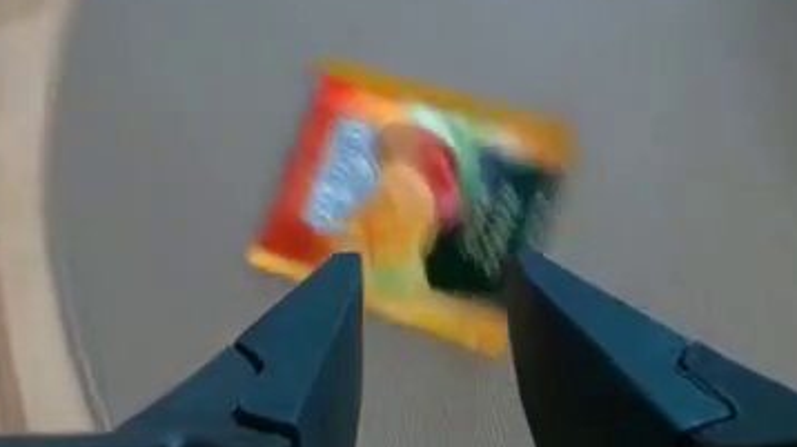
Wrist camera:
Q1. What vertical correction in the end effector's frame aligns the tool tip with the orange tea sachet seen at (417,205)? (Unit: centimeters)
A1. 2.7 centimeters down

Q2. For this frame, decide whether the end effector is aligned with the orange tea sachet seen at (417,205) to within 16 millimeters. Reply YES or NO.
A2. NO

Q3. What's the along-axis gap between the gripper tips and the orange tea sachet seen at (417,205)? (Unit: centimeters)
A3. 8.8 centimeters

